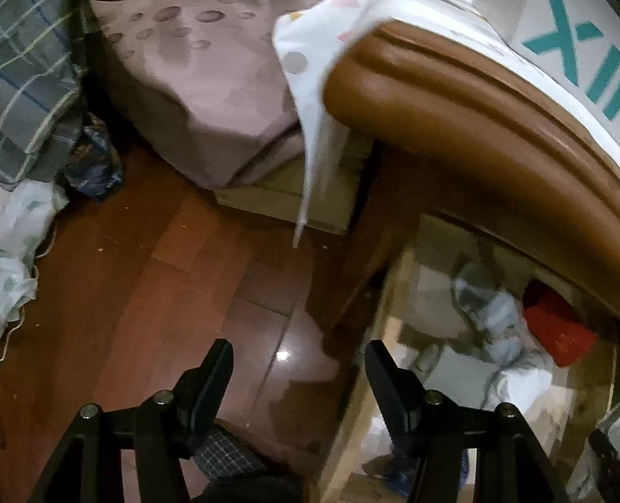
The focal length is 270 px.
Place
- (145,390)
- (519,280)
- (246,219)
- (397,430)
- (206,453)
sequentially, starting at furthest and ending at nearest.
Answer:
(246,219) → (145,390) → (206,453) → (519,280) → (397,430)

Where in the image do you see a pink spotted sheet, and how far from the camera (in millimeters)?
(197, 68), 344 millimeters

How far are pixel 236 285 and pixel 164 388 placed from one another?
10.42 inches

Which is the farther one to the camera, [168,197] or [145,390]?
[168,197]

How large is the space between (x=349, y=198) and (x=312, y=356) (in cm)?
29.6

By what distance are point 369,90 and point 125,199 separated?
765mm

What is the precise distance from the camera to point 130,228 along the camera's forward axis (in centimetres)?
57.5

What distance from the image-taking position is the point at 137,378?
0.43 meters

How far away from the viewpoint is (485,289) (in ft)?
0.76

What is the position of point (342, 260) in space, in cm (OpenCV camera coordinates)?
(6.8, 1.8, 56.4)

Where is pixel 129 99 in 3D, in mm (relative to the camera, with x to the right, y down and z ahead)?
(-412, -365, 455)

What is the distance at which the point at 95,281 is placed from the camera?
51.3cm

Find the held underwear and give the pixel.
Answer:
(612,434)

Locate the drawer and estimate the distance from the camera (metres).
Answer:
[347,443], 0.142 metres

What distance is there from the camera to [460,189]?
10.7 centimetres

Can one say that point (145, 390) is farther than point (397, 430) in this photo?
Yes

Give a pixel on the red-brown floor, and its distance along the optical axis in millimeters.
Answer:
(148, 284), 520 millimeters

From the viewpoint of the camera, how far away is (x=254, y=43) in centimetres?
32.5

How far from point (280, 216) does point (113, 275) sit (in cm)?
42.6

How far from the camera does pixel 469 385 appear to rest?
18.3 cm

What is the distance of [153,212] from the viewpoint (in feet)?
1.95
